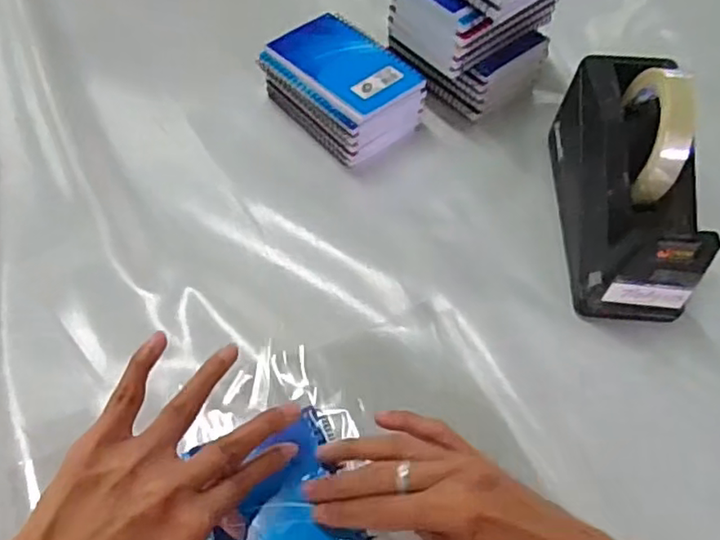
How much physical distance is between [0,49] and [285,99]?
308 millimetres

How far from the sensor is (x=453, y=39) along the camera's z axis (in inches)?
21.82

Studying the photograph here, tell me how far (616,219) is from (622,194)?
0.065ft

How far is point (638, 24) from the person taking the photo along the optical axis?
76.2 cm

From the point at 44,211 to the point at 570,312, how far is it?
1.445ft

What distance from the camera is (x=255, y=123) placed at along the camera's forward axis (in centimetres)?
61.2

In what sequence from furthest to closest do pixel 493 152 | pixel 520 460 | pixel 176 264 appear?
pixel 493 152, pixel 176 264, pixel 520 460

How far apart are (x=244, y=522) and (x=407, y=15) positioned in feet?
1.495

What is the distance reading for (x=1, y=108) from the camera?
1.854 feet

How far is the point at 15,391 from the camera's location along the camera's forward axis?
1.360ft

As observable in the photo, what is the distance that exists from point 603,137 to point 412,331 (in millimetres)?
208

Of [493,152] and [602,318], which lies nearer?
[602,318]

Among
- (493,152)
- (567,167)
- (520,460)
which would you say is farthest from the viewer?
(493,152)

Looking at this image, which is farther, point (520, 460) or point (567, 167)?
point (567, 167)

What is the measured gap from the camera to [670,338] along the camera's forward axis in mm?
503

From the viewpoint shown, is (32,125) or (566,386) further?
(32,125)

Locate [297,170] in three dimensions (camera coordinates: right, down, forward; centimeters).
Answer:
(-5.8, -9.1, 57.5)

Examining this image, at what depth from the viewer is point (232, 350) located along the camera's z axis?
1.116 ft

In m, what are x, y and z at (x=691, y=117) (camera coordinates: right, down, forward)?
(0.226, -0.104, 0.460)

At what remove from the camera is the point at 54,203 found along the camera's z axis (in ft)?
1.704

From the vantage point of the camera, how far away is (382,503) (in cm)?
31.6

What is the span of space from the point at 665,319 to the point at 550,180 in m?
0.163

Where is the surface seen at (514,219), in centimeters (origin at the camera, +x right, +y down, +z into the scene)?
(13.3, -4.3, 56.2)
